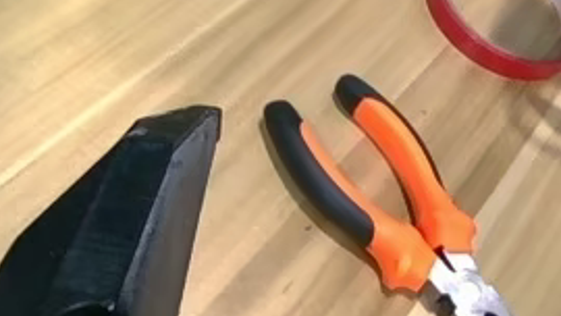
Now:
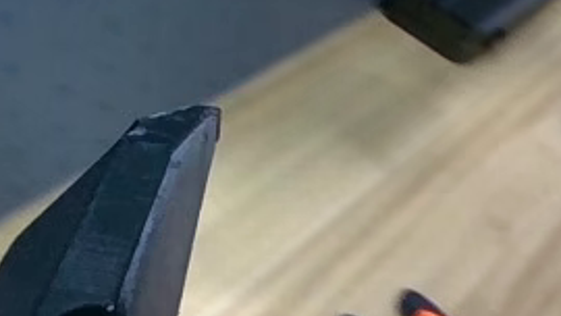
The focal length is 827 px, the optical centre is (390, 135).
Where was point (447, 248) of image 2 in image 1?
[389, 32]
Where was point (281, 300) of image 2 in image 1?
[200, 82]
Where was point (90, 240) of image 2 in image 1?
on the gripper
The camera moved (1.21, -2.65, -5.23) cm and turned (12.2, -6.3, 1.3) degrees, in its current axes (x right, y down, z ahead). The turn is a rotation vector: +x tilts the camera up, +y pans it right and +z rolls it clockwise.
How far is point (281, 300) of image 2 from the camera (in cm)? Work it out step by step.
Same point in image 1: (200, 82)
Lens distortion: small
Corrected for the turn = (200, 82) rotated by (-12.2, 6.3, -1.3) degrees = (294, 262)
Parallax in y = 262 − 300 = -38 px
Pixels from centre = 262 − 135 = 127 px
Depth = (focal length × move down − pixels from centre × move ahead) ÷ parallax = (827 × (-2.65) − 127 × (-5.23)) ÷ (-38) = (-2191.55 − (-664.21)) ÷ (-38) = -1527.34 ÷ (-38) = 40.2 cm
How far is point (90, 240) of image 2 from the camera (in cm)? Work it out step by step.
Same point in image 1: it moves with the camera, so can't triangulate
Depth ≈ 8.5 cm
